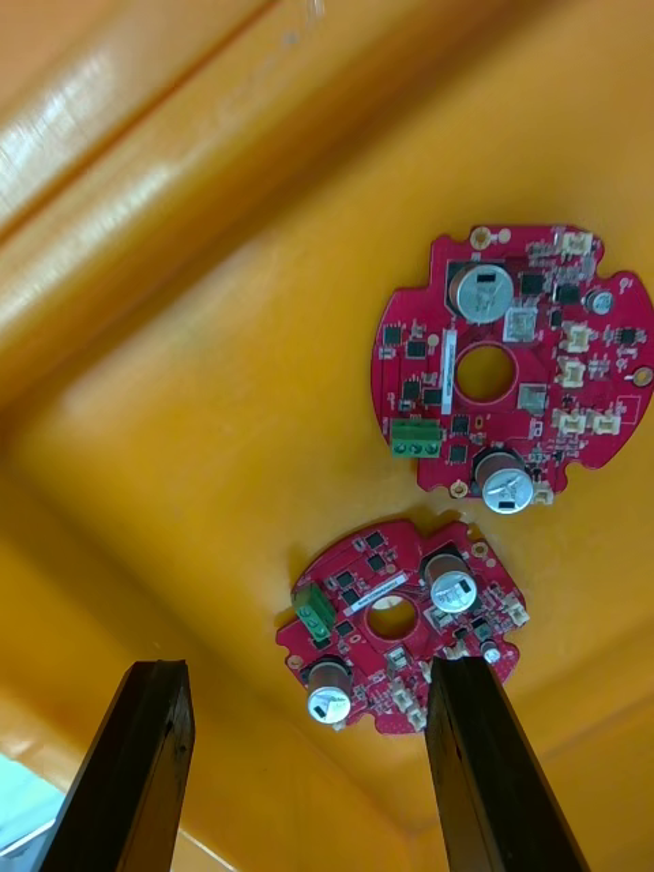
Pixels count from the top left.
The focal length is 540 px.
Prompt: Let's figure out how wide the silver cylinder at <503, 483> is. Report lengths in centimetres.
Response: 1.5

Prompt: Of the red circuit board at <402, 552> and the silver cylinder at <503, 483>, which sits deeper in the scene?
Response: red circuit board

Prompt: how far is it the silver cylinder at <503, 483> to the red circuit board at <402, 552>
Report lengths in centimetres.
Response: 5.0

